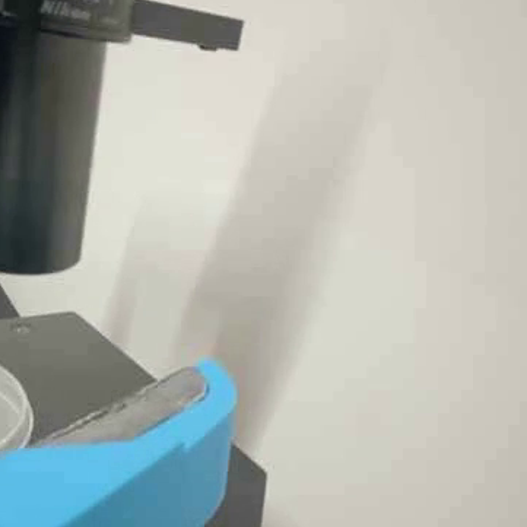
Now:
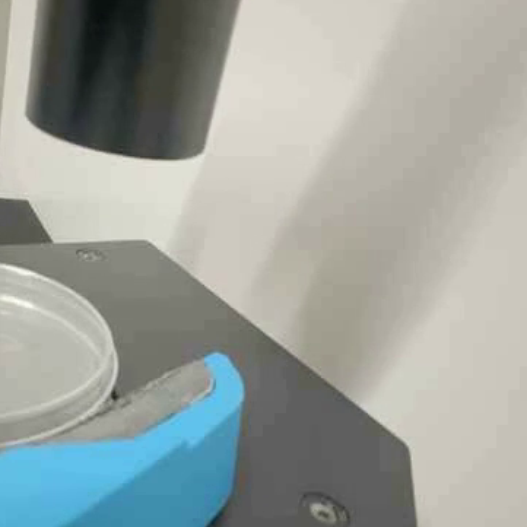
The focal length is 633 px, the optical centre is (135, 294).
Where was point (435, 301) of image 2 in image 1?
[301, 350]
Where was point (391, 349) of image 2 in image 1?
[275, 391]
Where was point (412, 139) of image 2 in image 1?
[274, 221]
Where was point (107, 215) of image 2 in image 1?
[55, 280]
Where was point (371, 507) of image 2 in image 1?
[231, 520]
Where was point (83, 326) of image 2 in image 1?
[8, 393]
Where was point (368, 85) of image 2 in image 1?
[241, 177]
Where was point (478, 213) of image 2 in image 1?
[321, 280]
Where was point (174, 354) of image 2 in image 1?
[88, 409]
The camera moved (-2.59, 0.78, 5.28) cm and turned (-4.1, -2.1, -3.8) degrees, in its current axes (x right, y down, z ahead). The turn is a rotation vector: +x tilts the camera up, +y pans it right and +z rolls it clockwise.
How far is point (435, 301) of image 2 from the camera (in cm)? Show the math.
Same point in image 1: (301, 350)
Lens distortion: small
Without the rotation = (301, 350) rotated by (4.1, 2.1, 3.8) degrees = (323, 317)
Shift in x = 323 − 435 = -112 px
Pixels from centre = 323 − 135 = 188 px
Depth = (focal length × move right − pixels from centre × move ahead) / shift = (633 × (-2.59) − 188 × 5.28) / (-112) = (-1639.47 − 992.64) / (-112) = -2632.11 / (-112) = 23.5 cm
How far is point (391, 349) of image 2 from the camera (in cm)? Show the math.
Same point in image 1: (275, 391)
Lens distortion: small
Without the rotation = (275, 391) rotated by (4.1, 2.1, 3.8) degrees = (293, 356)
Shift in x = 293 − 391 = -98 px
Pixels from centre = 293 − 135 = 158 px
Depth = (focal length × move right − pixels from centre × move ahead) / shift = (633 × (-2.59) − 158 × 5.28) / (-98) = (-1639.47 − 834.24) / (-98) = -2473.71 / (-98) = 25.2 cm
